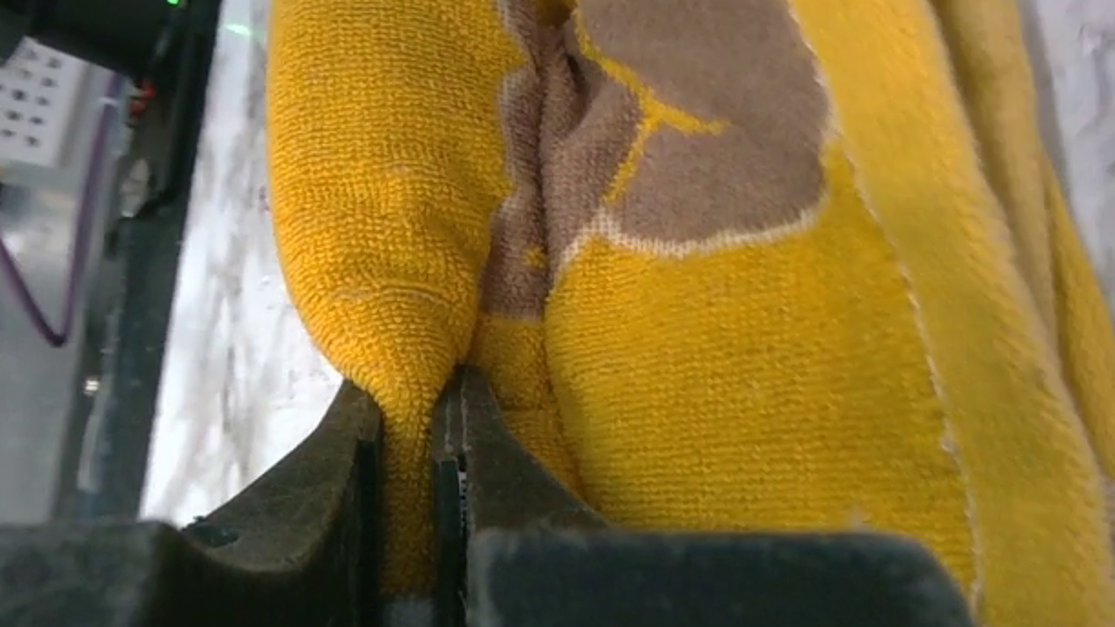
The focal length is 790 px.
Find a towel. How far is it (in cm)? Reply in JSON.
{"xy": [665, 185], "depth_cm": 12.9}
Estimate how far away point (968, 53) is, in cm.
10.1
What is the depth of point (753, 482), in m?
0.11
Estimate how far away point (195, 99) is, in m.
0.38
